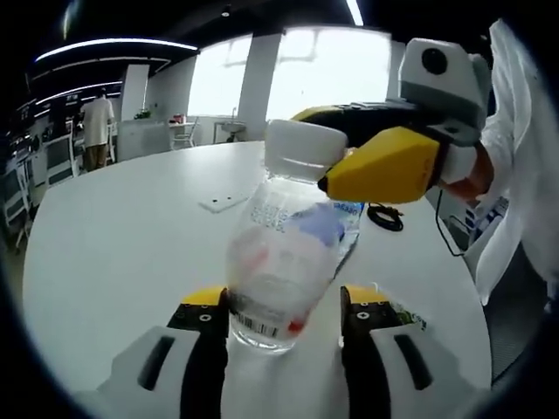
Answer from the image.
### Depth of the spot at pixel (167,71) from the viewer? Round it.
Maybe 3.5m.

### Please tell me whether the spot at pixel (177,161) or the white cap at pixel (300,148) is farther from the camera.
The spot at pixel (177,161) is the more distant one.

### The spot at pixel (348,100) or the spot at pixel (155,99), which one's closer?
I'd say the spot at pixel (348,100).

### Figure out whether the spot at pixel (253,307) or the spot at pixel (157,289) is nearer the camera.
The spot at pixel (253,307) is nearer.

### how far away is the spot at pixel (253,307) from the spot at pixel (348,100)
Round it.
The distance is about 2.7m.

